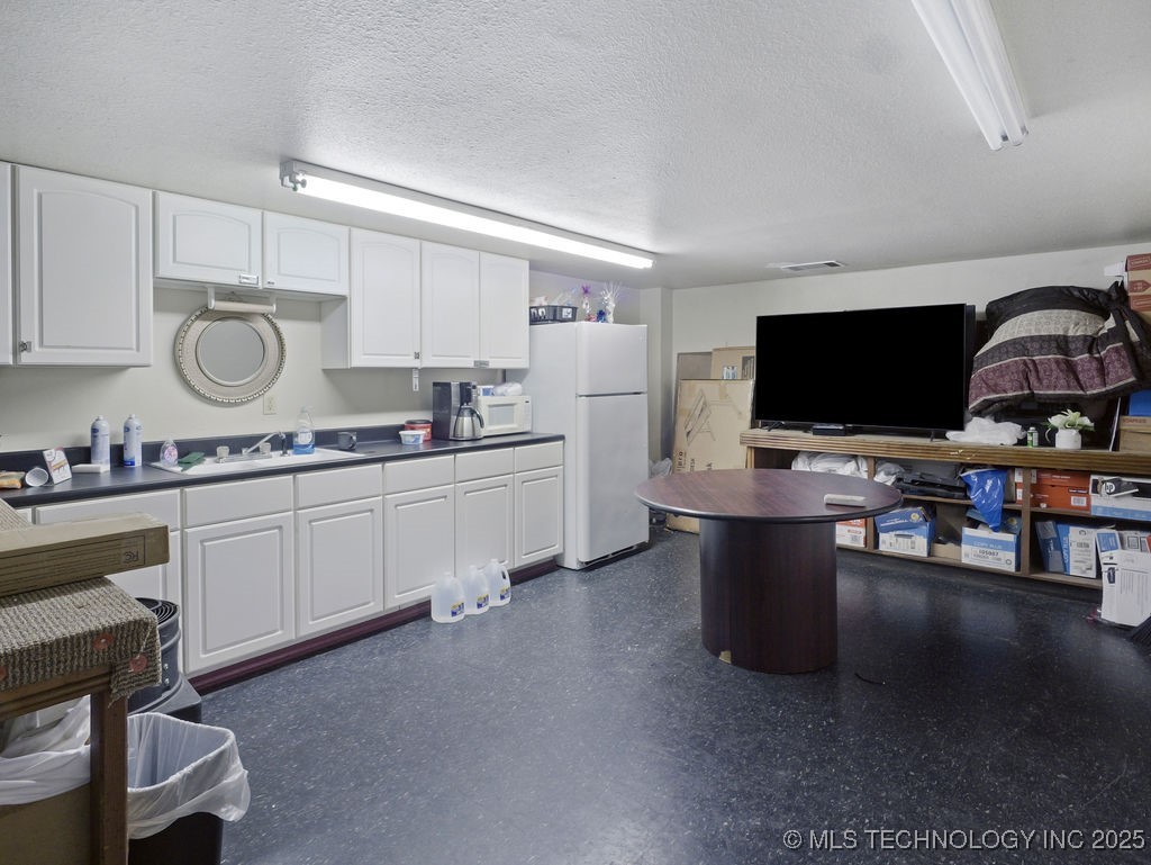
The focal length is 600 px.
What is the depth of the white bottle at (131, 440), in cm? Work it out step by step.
Edges: (132, 414), (132, 467)
Actual size ≈ 24.3 cm
Size in the image = 467 - 414 = 53 px
Depth = focal length * actual size / size in the image = 600 * 24.3 / 53 = 275.1 cm
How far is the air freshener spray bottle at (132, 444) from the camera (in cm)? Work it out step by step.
Edges: (132, 414), (132, 467)
Actual size ≈ 24.2 cm
Size in the image = 467 - 414 = 53 px
Depth = focal length * actual size / size in the image = 600 * 24.2 / 53 = 274.0 cm
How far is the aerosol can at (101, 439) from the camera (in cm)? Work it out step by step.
Edges: (101, 416), (101, 468)
Actual size ≈ 23.3 cm
Size in the image = 468 - 416 = 52 px
Depth = focal length * actual size / size in the image = 600 * 23.3 / 52 = 268.8 cm
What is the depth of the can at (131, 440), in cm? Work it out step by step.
Edges: (132, 414), (132, 467)
Actual size ≈ 24.3 cm
Size in the image = 467 - 414 = 53 px
Depth = focal length * actual size / size in the image = 600 * 24.3 / 53 = 275.1 cm
